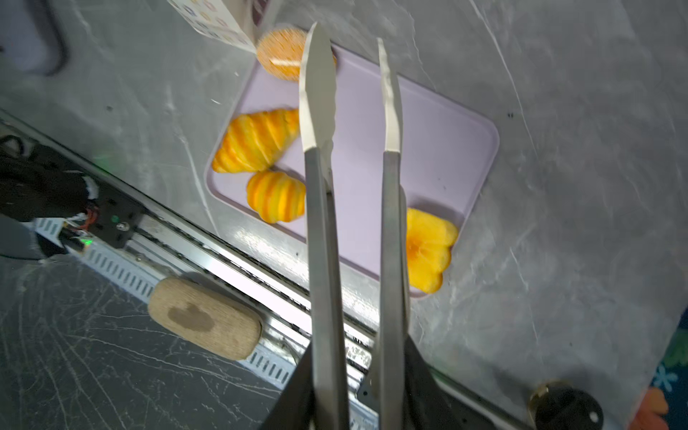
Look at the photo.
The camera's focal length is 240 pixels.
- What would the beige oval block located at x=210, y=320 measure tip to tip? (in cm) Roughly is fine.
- 16 centimetres
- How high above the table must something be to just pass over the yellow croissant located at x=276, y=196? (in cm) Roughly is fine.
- 5 centimetres
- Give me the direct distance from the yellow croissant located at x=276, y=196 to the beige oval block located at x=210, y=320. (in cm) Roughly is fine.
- 18 centimetres
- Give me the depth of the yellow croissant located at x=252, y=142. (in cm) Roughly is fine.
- 32 centimetres
